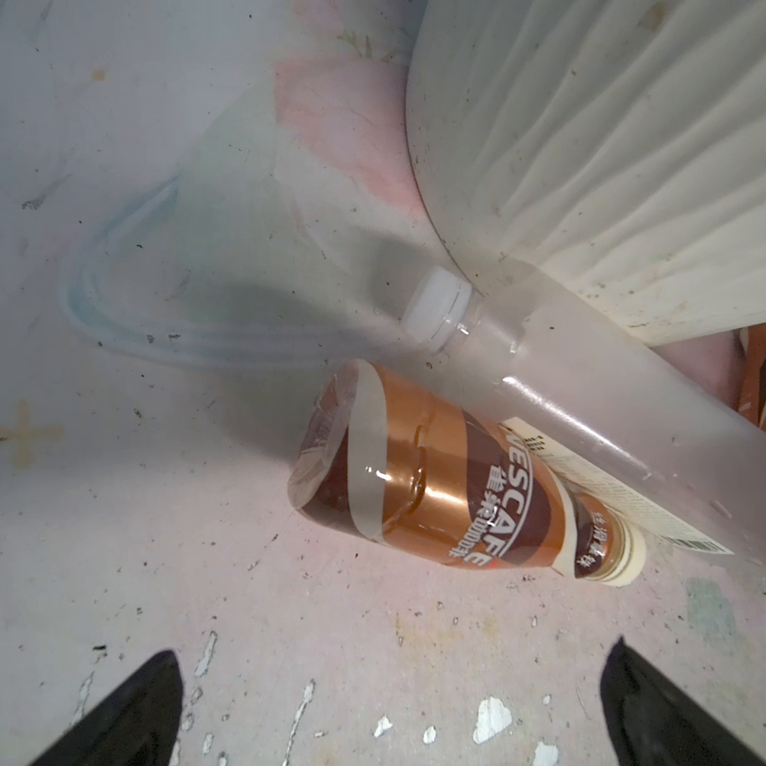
- the brown-labelled bottle at (443, 490) distance from fingertips: 6 centimetres.
- side offset the frosted white-capped bottle at (622, 425): 10 centimetres to the right.
- fingertip plane to the frosted white-capped bottle at (622, 425): 9 centimetres.
